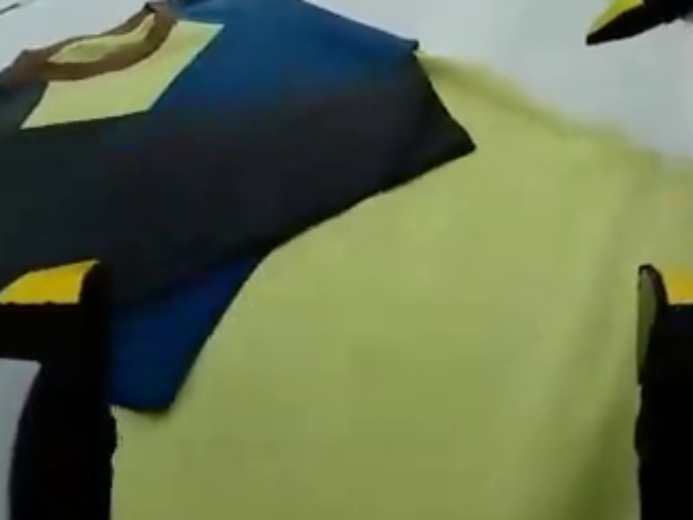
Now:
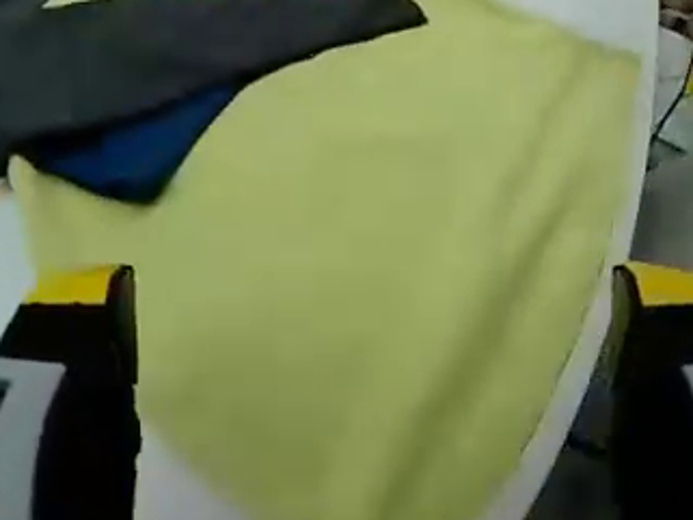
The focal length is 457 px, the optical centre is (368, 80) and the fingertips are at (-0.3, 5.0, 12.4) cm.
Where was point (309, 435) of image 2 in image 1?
out of view
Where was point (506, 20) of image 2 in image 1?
[558, 134]
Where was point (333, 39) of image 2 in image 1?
[368, 186]
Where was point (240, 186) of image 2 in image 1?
[265, 393]
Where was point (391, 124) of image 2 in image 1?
[442, 303]
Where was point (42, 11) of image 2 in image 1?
[20, 134]
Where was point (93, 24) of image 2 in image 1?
[80, 156]
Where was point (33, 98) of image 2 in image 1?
[11, 262]
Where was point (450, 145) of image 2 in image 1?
[508, 324]
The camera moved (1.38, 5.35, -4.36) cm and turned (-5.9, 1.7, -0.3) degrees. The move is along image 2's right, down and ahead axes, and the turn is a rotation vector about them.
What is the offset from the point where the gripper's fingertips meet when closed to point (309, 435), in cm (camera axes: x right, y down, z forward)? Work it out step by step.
Match in image 1: out of view, so can't triangulate
Depth by eye ≈ 11.3 cm
Right of the camera ≈ -1.9 cm
Down from the camera ≈ 11.4 cm
From the fingertips = (right, down, depth) - fingertips = (-1.9, 11.4, 11.3) - (-0.3, 5.0, 12.4) = (-1.6, 6.4, -1.1) cm
If I closed now, would that point be between the fingertips? no
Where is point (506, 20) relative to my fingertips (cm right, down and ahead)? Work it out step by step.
Match in image 1: (558, 134)
Lens distortion: too large to triangulate
Depth by eye ≈ 33.6 cm
Right of the camera ≈ 10.5 cm
Down from the camera ≈ -4.6 cm
From the fingertips = (right, down, depth) - fingertips = (10.5, -4.6, 33.6) - (-0.3, 5.0, 12.4) = (10.8, -9.6, 21.2) cm
If I closed now, would that point be between the fingertips? no
